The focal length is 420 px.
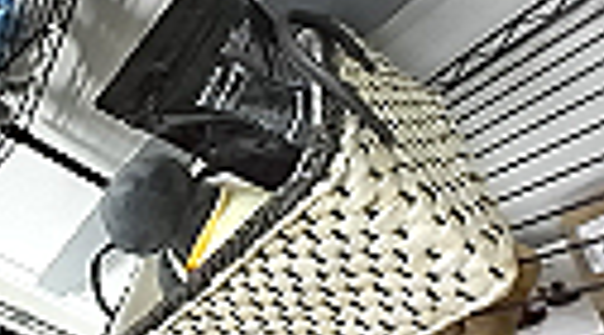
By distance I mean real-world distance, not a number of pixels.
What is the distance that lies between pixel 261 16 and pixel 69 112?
54.4cm

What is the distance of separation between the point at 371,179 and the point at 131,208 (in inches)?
8.80

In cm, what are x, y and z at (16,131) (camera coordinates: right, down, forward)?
(-54.4, -6.9, 74.8)

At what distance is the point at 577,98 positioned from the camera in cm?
52.6

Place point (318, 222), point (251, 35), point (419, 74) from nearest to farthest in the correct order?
point (318, 222)
point (251, 35)
point (419, 74)

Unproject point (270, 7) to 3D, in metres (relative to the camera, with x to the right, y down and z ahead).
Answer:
(-0.038, -0.194, 0.499)

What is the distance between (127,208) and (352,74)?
0.237m

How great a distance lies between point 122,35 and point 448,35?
0.472 metres

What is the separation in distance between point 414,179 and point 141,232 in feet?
0.801

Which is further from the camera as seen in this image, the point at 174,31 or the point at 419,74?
the point at 419,74

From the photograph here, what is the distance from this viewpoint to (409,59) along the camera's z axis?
569 mm

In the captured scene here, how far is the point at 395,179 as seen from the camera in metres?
0.293

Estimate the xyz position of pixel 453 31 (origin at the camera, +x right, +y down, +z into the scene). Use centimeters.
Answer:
(18.4, -16.9, 53.0)

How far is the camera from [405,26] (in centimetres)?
53.5

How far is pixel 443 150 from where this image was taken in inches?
15.35

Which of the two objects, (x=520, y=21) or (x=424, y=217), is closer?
(x=424, y=217)

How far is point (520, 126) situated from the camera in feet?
1.842

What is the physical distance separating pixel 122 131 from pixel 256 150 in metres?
0.564

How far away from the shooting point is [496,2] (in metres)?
0.496

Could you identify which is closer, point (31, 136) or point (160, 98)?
point (160, 98)

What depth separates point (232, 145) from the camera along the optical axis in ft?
1.068

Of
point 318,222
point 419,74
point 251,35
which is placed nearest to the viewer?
point 318,222

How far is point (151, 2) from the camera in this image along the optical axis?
0.566 metres
